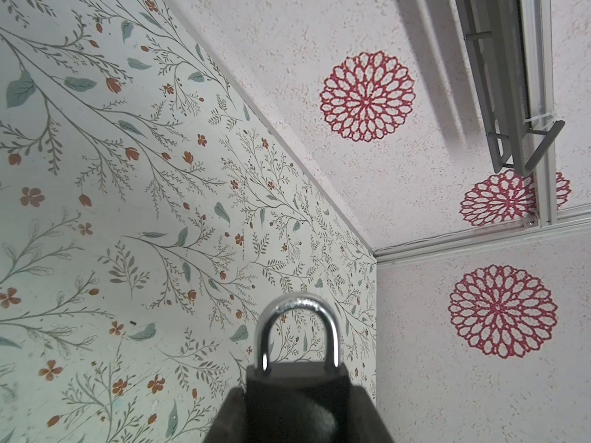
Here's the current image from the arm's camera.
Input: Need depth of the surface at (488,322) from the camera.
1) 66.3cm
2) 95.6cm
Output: 1
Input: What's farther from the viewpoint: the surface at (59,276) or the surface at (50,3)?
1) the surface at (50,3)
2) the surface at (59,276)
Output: 1
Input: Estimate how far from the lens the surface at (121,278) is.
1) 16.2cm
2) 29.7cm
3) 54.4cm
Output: 2
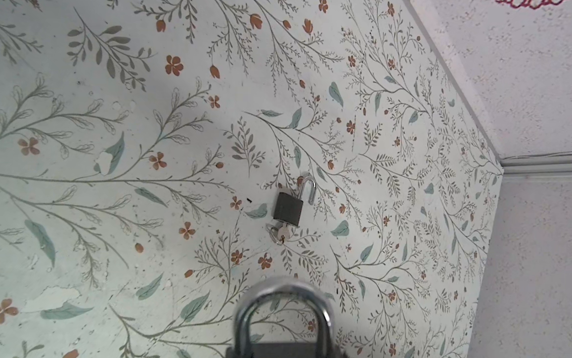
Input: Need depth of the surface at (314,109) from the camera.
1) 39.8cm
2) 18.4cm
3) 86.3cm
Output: 1
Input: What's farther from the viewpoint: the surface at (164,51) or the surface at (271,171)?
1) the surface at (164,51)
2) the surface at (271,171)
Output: 2
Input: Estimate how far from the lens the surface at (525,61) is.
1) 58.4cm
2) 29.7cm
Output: 1
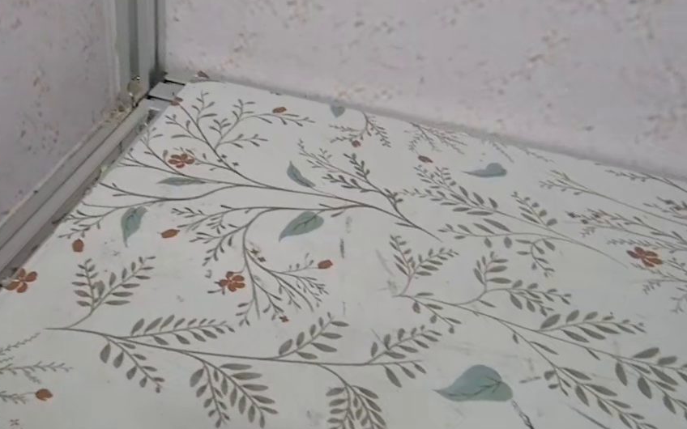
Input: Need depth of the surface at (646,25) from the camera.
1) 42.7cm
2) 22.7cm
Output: 1
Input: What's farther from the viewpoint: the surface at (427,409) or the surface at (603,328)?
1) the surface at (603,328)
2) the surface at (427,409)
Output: 1
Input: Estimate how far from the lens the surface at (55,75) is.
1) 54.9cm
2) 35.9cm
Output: 2
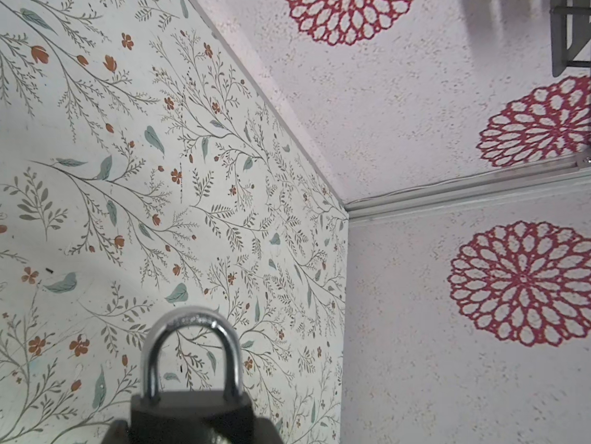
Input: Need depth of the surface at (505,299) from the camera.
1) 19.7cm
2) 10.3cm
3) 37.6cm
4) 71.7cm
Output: 4
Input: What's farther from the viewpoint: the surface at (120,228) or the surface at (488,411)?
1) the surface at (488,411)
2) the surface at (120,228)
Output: 1
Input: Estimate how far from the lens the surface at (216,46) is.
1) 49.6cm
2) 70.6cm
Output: 1
